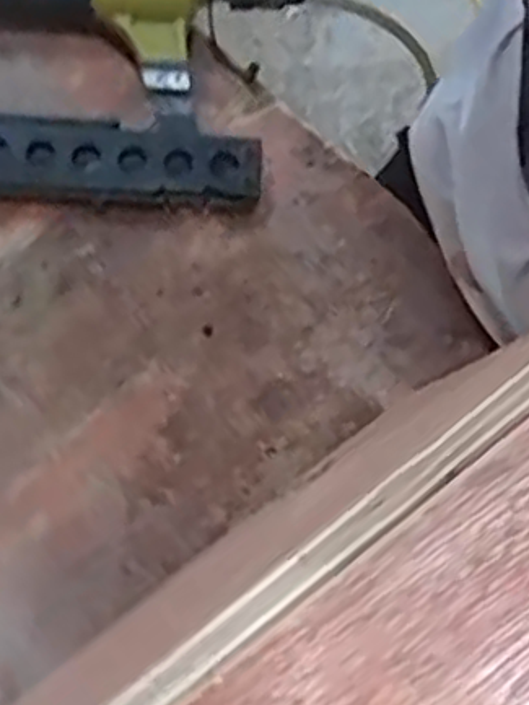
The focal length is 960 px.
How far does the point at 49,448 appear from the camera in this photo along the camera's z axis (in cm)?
58.5

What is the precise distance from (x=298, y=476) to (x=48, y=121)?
0.271 meters

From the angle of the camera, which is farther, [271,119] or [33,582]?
[271,119]

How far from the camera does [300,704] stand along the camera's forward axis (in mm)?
255

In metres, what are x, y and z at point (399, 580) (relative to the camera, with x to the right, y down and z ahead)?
(0.034, 0.058, 0.260)

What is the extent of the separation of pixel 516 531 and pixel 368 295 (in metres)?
0.357

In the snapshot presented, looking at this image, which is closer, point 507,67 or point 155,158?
point 507,67

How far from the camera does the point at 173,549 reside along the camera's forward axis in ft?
1.897

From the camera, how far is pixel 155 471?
0.581 m

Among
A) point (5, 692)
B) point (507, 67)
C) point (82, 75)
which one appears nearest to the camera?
point (507, 67)

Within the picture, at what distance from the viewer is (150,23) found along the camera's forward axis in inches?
23.30

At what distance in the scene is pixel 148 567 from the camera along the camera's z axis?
575mm

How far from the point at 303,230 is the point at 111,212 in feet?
0.404

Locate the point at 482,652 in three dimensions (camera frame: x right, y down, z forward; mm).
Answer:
(55, 76, 259)

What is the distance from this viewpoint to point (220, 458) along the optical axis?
0.590 metres

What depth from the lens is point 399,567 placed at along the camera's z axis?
26.1 centimetres

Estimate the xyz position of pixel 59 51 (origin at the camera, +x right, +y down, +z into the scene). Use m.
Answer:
(-0.138, -0.202, 0.621)

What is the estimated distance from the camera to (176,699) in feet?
0.864

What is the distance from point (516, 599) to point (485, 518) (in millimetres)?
21

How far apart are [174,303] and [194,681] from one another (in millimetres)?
358

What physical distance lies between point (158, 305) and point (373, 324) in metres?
0.135

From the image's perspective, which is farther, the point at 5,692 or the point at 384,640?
the point at 5,692

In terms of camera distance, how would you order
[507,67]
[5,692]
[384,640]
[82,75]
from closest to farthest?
1. [384,640]
2. [507,67]
3. [5,692]
4. [82,75]
